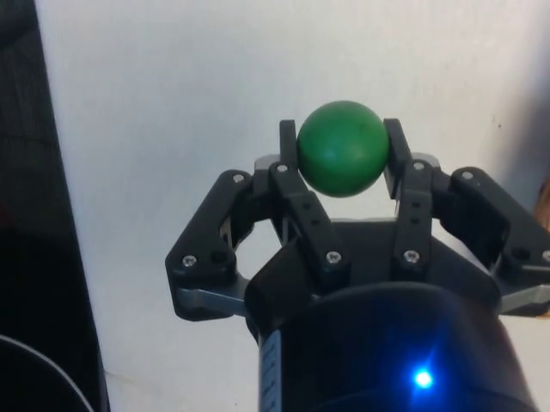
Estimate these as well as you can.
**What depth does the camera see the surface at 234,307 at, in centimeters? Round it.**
Approx. 15 centimeters.

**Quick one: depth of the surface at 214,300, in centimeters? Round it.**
Approx. 15 centimeters.

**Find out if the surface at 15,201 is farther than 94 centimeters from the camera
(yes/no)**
Yes.

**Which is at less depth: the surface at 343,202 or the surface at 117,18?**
The surface at 117,18.

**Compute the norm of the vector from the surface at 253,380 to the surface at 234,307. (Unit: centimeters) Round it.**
Approx. 49 centimeters.

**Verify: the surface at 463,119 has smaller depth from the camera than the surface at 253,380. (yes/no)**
Yes.

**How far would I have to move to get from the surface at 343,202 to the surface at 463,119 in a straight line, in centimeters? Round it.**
Approx. 12 centimeters.

